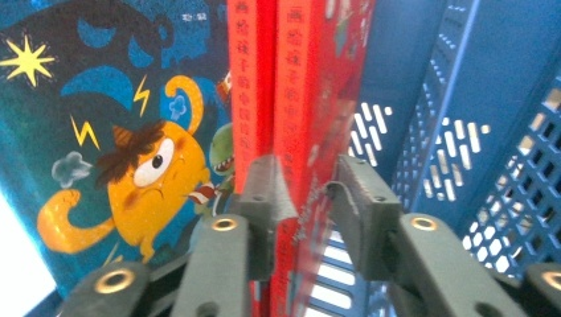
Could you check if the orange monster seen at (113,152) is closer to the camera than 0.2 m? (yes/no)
yes
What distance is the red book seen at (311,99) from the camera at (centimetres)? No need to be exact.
8 cm.
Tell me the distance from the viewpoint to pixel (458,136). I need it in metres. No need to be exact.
Somewhere near 0.26 m.
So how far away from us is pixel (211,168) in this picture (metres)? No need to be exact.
Looks like 0.23 m.
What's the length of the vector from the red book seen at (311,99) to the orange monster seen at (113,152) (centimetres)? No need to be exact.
About 12 cm, straight-line.
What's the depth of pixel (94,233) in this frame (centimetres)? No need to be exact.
Approximately 15 cm.
